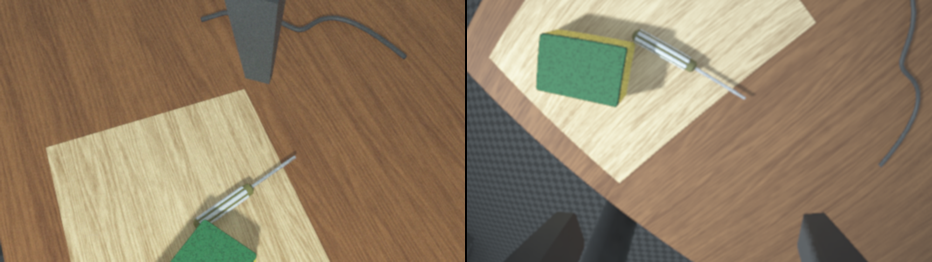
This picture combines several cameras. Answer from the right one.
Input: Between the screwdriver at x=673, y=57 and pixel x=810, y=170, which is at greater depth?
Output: pixel x=810, y=170
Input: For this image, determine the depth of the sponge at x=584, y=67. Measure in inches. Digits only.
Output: 11.5
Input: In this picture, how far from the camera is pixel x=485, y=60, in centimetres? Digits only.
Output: 32.6
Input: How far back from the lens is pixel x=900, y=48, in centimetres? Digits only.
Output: 30.5
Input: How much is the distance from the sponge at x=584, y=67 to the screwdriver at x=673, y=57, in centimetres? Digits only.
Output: 9.4
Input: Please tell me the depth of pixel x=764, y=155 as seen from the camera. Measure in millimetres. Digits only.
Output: 373
